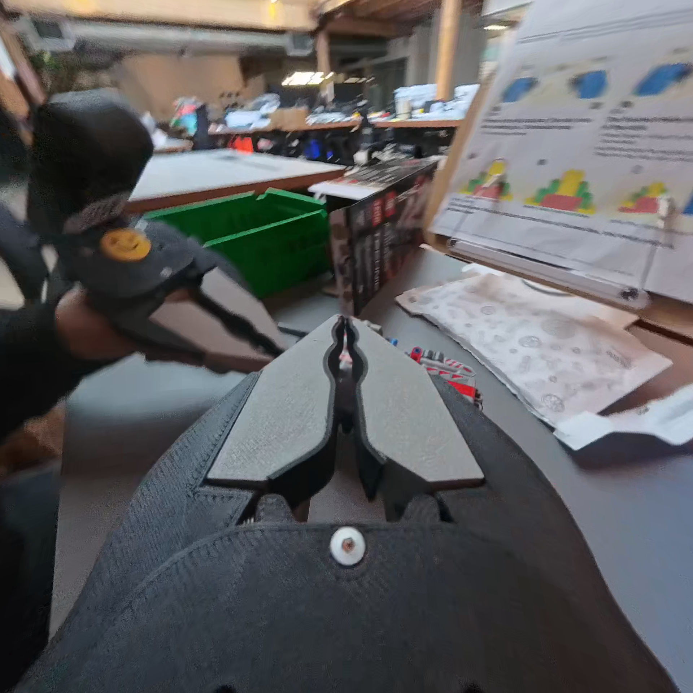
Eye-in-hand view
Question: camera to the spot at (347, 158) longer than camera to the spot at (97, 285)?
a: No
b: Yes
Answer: b: Yes

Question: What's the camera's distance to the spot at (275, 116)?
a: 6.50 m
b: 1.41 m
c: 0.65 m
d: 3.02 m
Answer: d: 3.02 m

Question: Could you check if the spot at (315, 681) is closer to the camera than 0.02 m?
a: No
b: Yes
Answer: a: No

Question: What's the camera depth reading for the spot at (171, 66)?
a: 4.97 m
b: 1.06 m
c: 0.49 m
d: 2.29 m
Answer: a: 4.97 m

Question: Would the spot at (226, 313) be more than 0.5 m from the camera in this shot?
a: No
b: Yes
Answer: a: No

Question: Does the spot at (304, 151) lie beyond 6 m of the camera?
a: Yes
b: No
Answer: b: No

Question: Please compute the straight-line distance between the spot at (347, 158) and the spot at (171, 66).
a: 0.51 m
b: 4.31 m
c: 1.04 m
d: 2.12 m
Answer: b: 4.31 m

